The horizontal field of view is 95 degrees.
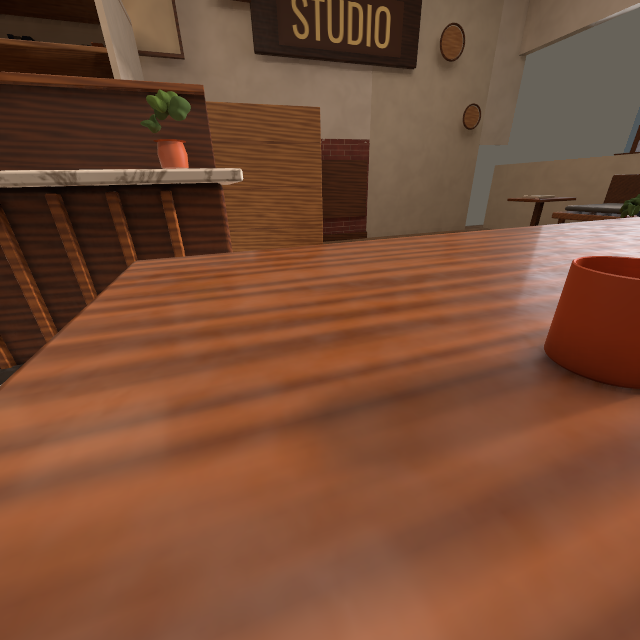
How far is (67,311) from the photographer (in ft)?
5.21

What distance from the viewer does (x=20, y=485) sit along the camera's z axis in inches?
6.10

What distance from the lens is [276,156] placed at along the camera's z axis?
365.3cm

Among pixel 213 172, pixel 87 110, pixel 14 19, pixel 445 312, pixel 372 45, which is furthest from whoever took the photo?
pixel 372 45

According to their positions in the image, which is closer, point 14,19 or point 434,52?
point 14,19

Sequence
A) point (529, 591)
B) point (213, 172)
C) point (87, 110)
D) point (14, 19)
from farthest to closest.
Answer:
1. point (14, 19)
2. point (87, 110)
3. point (213, 172)
4. point (529, 591)

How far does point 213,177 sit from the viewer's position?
143.2 cm

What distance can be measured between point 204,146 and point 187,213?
4.446ft

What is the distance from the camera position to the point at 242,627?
10.3 cm

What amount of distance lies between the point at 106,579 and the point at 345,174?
547.4 cm

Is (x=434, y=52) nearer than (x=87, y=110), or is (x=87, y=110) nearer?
(x=87, y=110)

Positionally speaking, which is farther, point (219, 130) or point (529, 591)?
point (219, 130)

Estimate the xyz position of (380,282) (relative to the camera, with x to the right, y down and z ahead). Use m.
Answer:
(0.095, -0.059, 0.458)

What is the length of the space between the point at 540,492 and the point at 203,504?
16.5cm

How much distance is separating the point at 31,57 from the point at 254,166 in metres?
2.00

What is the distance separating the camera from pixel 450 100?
16.584ft

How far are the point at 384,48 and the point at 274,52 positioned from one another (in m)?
1.64

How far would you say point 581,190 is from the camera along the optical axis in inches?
179.23

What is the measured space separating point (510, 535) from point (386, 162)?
19.185 ft

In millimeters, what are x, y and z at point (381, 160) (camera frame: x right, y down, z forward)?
(1066, -2765, 5080)

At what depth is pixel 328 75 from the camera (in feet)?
14.27

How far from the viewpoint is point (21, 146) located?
2184 mm

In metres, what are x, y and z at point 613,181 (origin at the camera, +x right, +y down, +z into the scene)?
(3.955, -1.867, 3.950)
